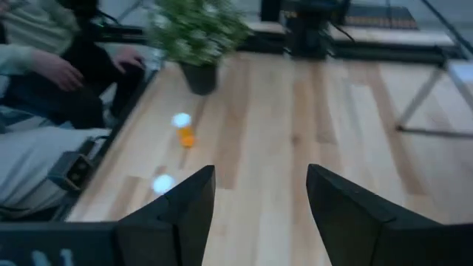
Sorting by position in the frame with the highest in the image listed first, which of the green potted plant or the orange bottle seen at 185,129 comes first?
the green potted plant
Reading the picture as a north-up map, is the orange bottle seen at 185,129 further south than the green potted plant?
yes
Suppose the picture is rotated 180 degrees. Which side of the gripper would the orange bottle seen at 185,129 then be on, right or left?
right
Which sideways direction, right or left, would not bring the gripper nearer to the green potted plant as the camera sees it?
right
